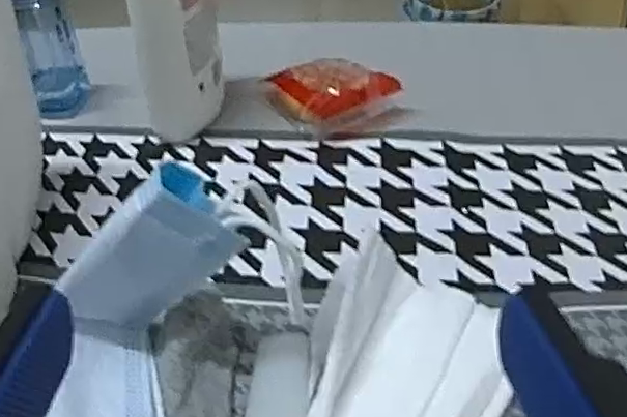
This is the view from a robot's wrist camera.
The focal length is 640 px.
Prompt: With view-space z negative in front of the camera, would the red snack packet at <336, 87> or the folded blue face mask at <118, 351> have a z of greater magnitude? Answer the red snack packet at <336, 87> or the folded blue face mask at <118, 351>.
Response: The red snack packet

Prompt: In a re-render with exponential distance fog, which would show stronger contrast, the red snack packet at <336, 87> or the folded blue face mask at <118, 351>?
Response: The folded blue face mask

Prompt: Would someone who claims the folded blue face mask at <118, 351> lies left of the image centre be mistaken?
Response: No

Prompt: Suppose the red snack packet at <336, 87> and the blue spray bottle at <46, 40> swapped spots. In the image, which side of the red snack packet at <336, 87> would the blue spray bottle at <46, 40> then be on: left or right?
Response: Right

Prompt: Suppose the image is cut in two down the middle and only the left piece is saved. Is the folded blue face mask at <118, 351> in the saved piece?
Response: Yes

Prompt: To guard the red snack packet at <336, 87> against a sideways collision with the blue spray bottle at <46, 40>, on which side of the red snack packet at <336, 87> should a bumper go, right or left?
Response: Left

